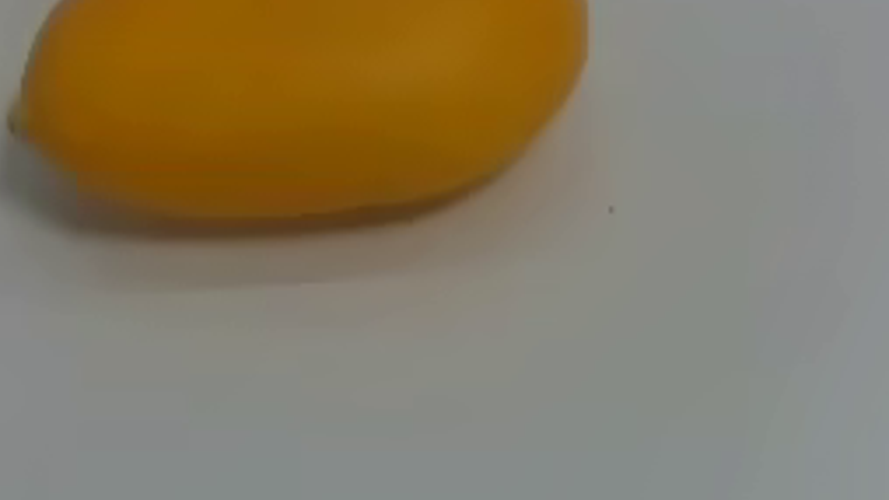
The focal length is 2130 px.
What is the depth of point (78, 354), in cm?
46.0
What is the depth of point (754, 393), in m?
0.455
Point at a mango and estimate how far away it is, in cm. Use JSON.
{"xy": [257, 64], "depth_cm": 43.9}
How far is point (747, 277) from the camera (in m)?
0.474
